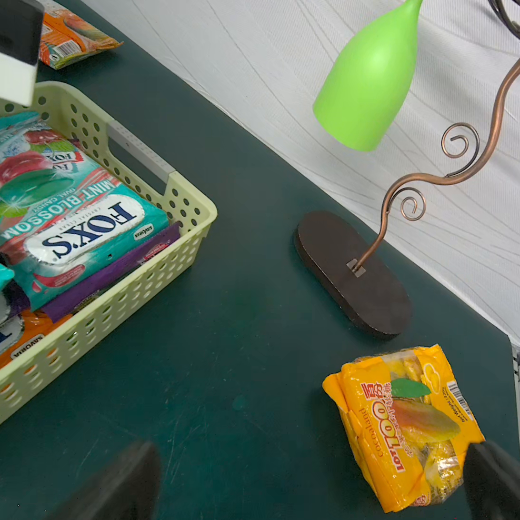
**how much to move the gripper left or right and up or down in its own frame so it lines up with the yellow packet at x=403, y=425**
Right 10.1 cm / down 20.2 cm

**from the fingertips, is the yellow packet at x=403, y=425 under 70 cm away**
Yes

